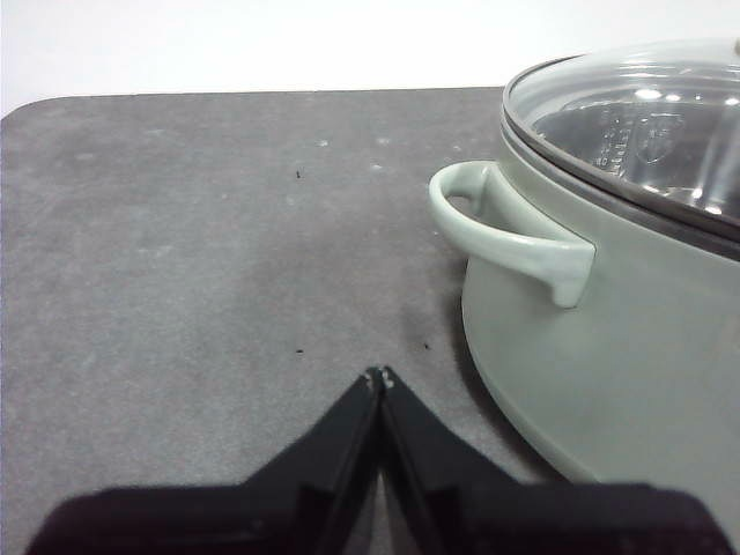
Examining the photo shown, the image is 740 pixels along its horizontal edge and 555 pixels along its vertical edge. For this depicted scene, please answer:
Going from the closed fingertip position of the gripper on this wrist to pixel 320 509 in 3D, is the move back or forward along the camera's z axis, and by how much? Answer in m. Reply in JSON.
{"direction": "back", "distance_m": 0.066}

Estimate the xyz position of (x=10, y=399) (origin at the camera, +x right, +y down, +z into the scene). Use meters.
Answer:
(-0.189, 0.062, 0.270)

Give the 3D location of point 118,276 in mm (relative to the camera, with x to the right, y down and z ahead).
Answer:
(-178, -1, 361)

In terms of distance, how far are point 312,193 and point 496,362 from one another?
0.926 ft

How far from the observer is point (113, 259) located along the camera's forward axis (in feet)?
1.236

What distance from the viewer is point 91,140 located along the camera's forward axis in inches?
22.31

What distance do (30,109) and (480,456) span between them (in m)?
0.763

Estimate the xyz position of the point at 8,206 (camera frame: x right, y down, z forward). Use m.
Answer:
(-0.310, -0.060, 0.441)

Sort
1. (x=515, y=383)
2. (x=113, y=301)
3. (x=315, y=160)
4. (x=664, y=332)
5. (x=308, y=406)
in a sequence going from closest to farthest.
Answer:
(x=664, y=332) < (x=515, y=383) < (x=308, y=406) < (x=113, y=301) < (x=315, y=160)

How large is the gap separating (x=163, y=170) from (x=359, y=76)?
352mm

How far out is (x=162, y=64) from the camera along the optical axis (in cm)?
69.9

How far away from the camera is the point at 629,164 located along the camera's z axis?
309 millimetres

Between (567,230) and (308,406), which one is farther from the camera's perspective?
(308,406)

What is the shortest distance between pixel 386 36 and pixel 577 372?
646 mm

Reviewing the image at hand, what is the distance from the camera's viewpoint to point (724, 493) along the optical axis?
0.167 metres

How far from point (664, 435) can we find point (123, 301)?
30.8 centimetres

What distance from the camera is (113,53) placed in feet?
2.243

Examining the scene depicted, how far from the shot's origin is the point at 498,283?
22.6 cm

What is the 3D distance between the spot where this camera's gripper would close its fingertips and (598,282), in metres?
0.087

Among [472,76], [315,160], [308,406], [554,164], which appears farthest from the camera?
[472,76]

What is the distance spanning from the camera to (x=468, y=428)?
0.852ft

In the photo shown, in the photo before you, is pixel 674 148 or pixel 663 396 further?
pixel 674 148

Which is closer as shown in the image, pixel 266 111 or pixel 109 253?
pixel 109 253

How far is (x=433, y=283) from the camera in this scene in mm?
359

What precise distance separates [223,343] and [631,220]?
0.230m

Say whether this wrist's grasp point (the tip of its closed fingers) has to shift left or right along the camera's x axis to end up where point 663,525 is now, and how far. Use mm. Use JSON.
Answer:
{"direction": "right", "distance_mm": 28}

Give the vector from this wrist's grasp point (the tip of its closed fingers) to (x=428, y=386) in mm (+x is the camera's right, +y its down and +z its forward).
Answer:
(27, 32, 150)
